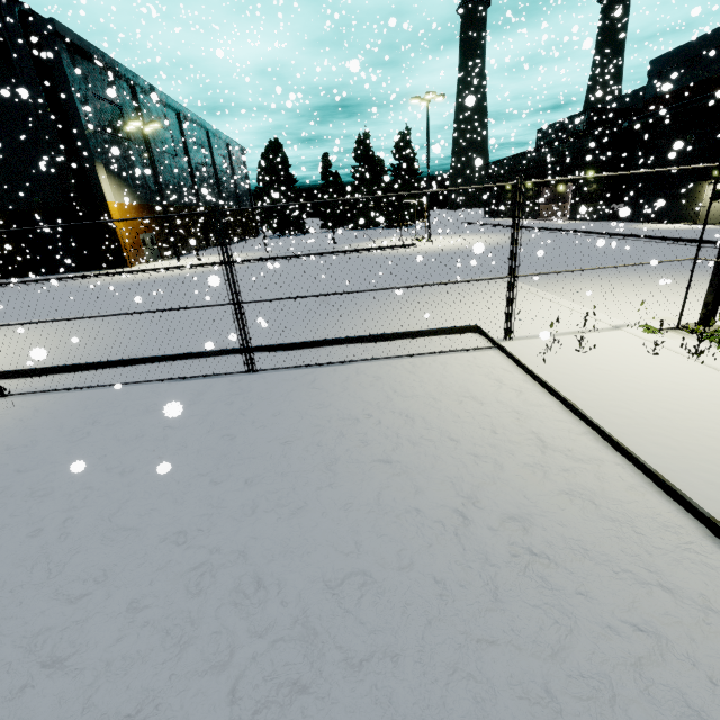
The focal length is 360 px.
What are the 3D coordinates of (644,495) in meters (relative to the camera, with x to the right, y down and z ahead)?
(2.78, 1.33, 3.52)

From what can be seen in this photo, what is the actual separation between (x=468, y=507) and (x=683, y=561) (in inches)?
65.4

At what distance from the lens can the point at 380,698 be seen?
224 cm

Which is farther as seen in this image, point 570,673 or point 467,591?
point 467,591

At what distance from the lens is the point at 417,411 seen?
532 centimetres

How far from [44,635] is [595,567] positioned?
14.3 ft

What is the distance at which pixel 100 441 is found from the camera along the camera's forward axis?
17.5 feet

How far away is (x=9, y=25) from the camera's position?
2214 cm

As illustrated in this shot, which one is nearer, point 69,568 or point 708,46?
point 69,568

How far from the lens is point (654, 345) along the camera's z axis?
6.41m

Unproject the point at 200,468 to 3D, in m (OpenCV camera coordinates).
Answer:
(-1.99, 1.36, 4.50)

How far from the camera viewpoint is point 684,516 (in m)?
3.25

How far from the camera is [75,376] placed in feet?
26.2

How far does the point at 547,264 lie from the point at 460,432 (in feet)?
46.7

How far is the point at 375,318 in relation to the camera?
9.50 m

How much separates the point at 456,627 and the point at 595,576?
121 centimetres

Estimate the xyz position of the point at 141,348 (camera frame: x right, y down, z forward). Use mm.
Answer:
(-5409, -292, 8898)

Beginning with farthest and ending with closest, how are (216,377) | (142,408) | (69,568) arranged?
(216,377)
(142,408)
(69,568)

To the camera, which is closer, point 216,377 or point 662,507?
point 662,507

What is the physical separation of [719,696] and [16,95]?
132 ft

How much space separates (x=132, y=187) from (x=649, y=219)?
42.9 meters

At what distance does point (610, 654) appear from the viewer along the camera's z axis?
2.35 meters

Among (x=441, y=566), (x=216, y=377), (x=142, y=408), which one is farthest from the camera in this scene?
(x=216, y=377)
